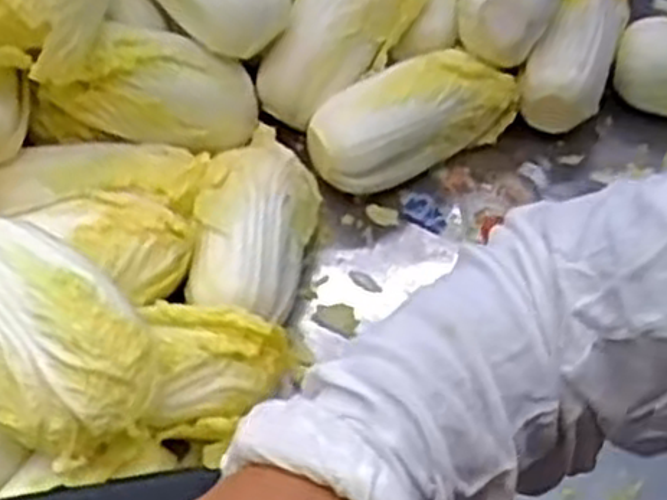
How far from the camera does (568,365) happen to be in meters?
0.356

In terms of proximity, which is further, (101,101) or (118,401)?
(101,101)

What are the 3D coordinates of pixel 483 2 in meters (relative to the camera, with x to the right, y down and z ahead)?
(0.094, -0.155, 0.655)

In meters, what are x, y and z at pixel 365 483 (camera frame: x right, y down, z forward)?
(0.009, 0.069, 0.308)

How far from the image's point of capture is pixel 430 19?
2.261 feet

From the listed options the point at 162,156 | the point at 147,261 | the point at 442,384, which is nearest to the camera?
the point at 442,384

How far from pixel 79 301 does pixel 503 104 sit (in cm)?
32.5

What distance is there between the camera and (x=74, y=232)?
593 millimetres

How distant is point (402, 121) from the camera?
2.209ft

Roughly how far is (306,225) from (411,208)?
8.4 centimetres

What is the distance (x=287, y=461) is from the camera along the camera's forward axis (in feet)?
1.018

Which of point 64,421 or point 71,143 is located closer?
point 64,421

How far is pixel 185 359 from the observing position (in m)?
0.563

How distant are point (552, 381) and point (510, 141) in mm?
376

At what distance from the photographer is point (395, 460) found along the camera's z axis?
320 millimetres

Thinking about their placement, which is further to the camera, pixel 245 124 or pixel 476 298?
pixel 245 124

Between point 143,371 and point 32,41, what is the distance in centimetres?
20.1

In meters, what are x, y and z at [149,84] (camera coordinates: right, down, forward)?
(-0.115, -0.103, 0.650)

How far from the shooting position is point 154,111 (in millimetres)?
658

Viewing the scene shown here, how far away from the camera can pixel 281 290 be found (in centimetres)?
63.5

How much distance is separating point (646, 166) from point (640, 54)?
0.085m

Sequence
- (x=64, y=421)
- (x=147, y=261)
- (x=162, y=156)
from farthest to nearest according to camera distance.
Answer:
(x=162, y=156)
(x=147, y=261)
(x=64, y=421)

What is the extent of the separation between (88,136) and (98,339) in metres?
0.210
